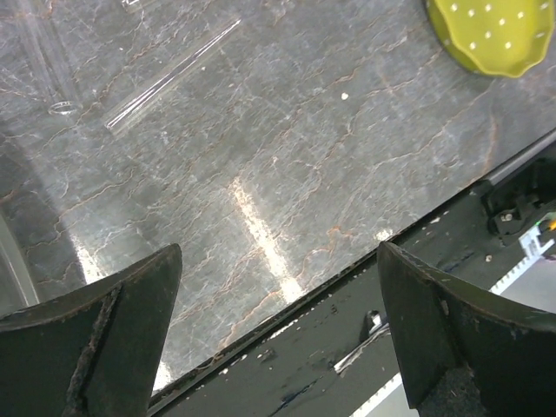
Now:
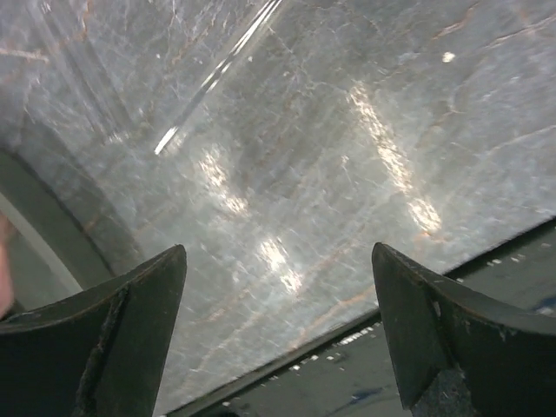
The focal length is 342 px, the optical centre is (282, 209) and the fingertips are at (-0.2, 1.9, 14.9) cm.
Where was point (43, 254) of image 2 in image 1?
out of view
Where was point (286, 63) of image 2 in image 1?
[231, 78]
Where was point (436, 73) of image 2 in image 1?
[337, 105]
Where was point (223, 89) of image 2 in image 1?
[178, 87]
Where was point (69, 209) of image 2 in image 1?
out of view
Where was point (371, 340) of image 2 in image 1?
[296, 332]
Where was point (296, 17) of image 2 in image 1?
[241, 47]
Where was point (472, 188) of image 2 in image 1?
[366, 192]
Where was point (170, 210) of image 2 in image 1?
[108, 190]
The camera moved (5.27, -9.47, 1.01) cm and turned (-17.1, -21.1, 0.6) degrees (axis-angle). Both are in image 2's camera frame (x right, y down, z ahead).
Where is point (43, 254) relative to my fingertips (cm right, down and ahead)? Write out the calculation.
Match in image 1: out of view, so can't triangulate
Depth ≈ 20.3 cm
Right of the camera ≈ -14.5 cm
Down from the camera ≈ 2.7 cm
Offset = (right, down, depth) - fingertips = (-14.5, 2.7, 20.3) - (-0.2, 1.9, 14.9) = (-14.3, 0.8, 5.4) cm
Between the fingers? no
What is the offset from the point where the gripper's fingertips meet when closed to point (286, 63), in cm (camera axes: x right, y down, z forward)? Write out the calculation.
Match in image 1: (231, 78)
Lens distortion: small
With the camera's turn undone = (231, 78) rotated by (17.1, 21.1, -0.6) degrees = (360, -63)
Disparity in y = -63 - 63 = -126 px
Pixels from centre = -63 - 209 = -272 px
Depth = (focal length * move down - pixels from centre * move ahead) / disparity = (342 * (-9.47) - (-272) * 1.01) / (-126) = (-3238.74 - (-274.72)) / (-126) = -2964.02 / (-126) = 23.5 cm
Right of the camera = (x - centre x) * depth / focal length = (286 - 282) * 23.5 / 342 = 0.3 cm
Down from the camera = (y - centre y) * depth / focal length = (63 - 209) * 23.5 / 342 = -10.0 cm
Offset = (right, down, depth) - fingertips = (0.3, -10.0, 23.5) - (-0.2, 1.9, 14.9) = (0.5, -11.9, 8.6) cm
Between the fingers? no
